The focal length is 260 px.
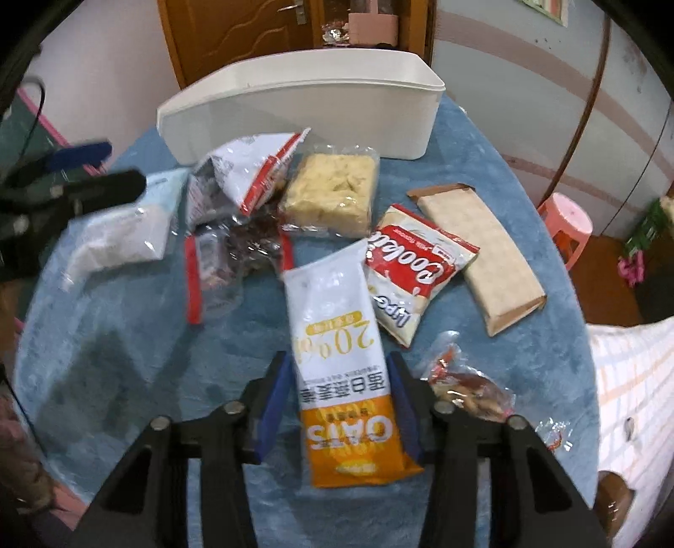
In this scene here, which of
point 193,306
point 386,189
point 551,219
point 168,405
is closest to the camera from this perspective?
point 168,405

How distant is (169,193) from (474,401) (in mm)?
279

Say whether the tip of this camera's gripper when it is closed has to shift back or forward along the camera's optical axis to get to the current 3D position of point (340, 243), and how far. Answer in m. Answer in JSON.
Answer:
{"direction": "forward", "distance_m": 0.046}

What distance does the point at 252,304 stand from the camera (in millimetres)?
157

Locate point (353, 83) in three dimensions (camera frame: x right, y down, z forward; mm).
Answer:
(13, -168, 159)

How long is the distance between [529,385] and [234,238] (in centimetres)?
21.7

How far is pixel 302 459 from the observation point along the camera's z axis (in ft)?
0.366

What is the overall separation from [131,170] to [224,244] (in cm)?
9.3

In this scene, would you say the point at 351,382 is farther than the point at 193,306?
No

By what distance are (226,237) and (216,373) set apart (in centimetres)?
9.3

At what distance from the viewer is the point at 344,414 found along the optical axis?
100 mm

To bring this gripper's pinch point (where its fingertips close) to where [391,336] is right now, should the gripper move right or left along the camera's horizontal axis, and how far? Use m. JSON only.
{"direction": "right", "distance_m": 0.029}

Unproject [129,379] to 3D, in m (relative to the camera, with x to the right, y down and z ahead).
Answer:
(-0.148, 0.064, 0.131)

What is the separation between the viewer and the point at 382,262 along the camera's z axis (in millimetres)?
147

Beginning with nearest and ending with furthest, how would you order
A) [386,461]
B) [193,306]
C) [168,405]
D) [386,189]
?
[386,461] → [168,405] → [193,306] → [386,189]

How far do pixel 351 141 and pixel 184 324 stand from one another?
213mm

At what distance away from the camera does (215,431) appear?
0.064 meters

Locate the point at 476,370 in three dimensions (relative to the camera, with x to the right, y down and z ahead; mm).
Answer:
(80, 46, 128)

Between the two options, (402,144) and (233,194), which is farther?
(402,144)

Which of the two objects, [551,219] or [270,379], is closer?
[270,379]

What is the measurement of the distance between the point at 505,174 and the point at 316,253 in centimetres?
23.6

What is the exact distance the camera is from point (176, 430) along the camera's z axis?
63 mm

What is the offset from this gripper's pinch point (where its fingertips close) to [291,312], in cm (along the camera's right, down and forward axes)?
(-2.4, -2.5, 0.1)

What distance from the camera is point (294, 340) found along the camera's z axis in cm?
12.2

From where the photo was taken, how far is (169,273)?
0.174 meters

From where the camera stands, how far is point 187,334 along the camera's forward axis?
0.148 m

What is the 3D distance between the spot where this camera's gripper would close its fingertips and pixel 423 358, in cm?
4.7
